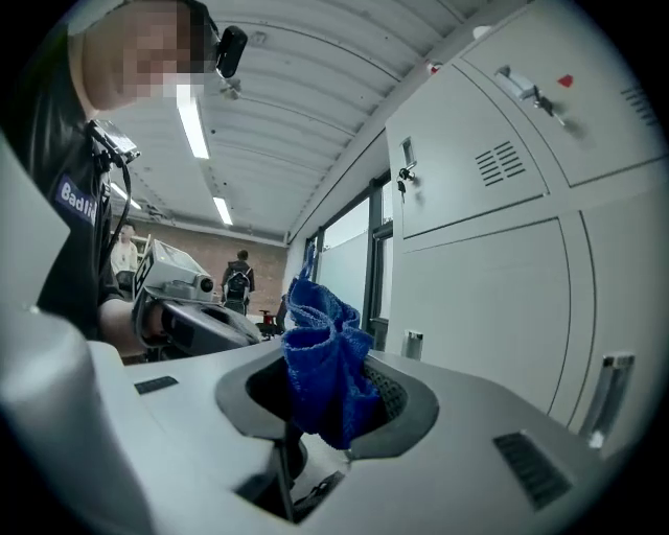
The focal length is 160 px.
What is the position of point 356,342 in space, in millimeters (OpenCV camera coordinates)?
(13, 43, 80)

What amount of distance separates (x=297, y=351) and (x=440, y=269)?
25.3cm

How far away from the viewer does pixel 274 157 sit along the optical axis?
173.5 cm

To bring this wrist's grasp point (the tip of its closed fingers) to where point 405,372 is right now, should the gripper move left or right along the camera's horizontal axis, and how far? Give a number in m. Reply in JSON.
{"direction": "right", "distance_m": 0.041}

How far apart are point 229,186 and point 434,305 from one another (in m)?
3.146

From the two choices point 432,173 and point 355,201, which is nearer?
point 432,173

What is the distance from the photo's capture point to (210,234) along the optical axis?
362.6cm

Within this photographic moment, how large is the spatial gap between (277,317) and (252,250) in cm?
202.0

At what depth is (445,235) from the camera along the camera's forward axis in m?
0.227

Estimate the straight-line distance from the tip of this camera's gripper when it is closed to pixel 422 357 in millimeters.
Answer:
219

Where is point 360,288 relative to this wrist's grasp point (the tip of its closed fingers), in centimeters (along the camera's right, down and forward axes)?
(31.9, 24.0, 162.7)

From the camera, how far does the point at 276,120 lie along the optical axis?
1.232 meters

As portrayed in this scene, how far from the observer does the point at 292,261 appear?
4.002 metres

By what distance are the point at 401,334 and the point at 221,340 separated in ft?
0.942

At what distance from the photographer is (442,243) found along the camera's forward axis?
23.0cm

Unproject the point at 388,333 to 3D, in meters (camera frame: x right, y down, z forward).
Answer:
(0.117, 0.148, 0.301)

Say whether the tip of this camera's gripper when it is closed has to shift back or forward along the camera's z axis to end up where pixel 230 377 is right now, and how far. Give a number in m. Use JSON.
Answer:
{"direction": "back", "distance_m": 0.057}

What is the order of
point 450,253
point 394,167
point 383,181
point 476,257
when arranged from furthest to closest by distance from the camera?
point 383,181
point 394,167
point 450,253
point 476,257

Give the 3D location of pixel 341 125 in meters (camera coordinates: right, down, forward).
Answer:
(0.093, -1.391, 1.307)

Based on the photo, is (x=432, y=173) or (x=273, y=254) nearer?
(x=432, y=173)

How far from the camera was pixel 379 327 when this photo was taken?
1.231m

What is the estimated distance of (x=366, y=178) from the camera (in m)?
1.716

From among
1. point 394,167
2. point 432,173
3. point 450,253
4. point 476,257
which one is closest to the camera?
point 476,257

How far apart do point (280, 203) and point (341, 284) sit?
1938 millimetres

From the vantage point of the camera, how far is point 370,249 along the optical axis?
1487mm

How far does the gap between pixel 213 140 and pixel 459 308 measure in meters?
2.502
